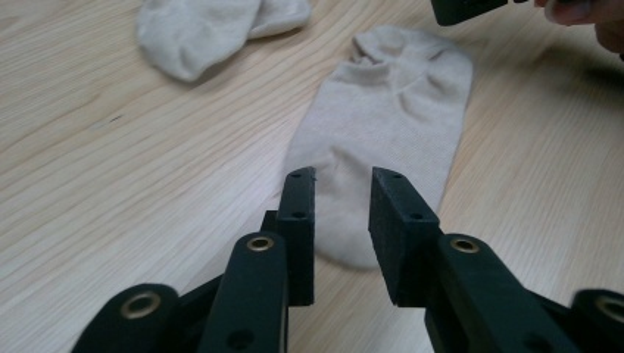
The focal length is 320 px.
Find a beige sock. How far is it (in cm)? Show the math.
Position in the image: (384, 118)
Endpoints: (303, 121), (449, 169)
Size in pixels = sqrt((449 - 303)^2 + (169 - 121)^2) = 154 px
Real size ≈ 8.1 cm
Distance from the camera = focal length * real size / size in pixels = 320 * 8.1 / 154 = 16.8 cm
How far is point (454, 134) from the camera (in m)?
0.18
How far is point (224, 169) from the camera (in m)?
0.15
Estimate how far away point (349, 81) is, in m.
0.20
